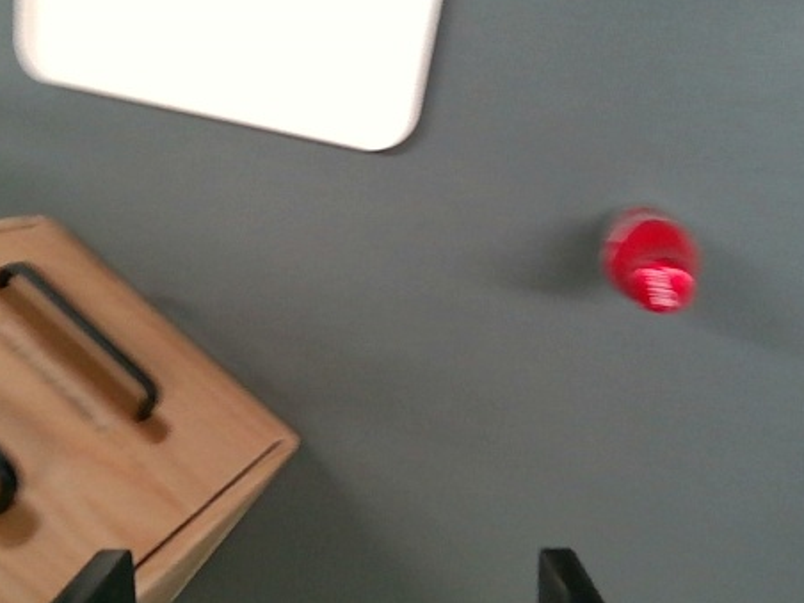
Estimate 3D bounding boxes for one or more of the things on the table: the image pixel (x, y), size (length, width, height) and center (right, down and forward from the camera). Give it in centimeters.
1. red bottle: [648, 255], [4.4, 4.1, 17.7], [15.5, -3.6, 44.5] cm

